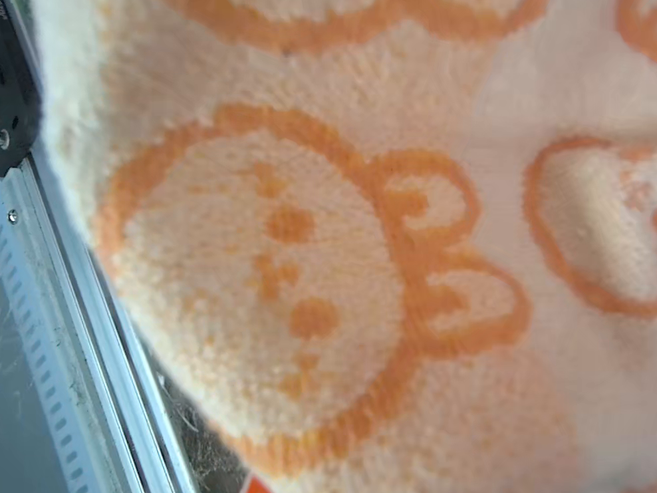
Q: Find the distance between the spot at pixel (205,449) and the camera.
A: ~249 mm
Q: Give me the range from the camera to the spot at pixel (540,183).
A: ~84 mm
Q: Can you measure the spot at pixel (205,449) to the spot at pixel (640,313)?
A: ~227 mm
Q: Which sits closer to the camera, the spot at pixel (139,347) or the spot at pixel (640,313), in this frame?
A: The spot at pixel (640,313)
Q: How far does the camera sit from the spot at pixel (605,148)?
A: ~84 mm
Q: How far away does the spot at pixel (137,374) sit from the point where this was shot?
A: ~282 mm
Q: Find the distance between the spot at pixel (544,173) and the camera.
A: ~85 mm
